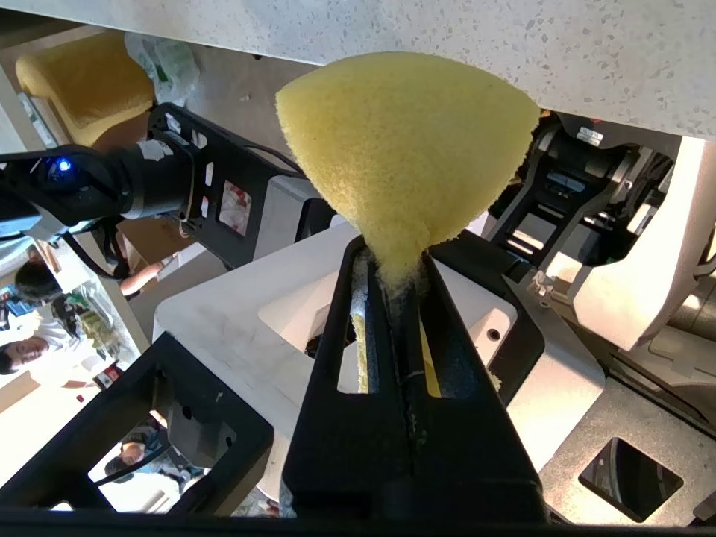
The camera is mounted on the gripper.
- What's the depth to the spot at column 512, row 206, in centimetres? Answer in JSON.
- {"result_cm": 96.2}
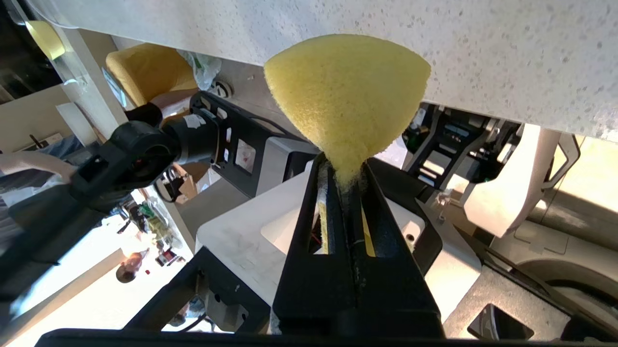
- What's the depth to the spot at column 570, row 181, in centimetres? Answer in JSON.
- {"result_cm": 102.6}
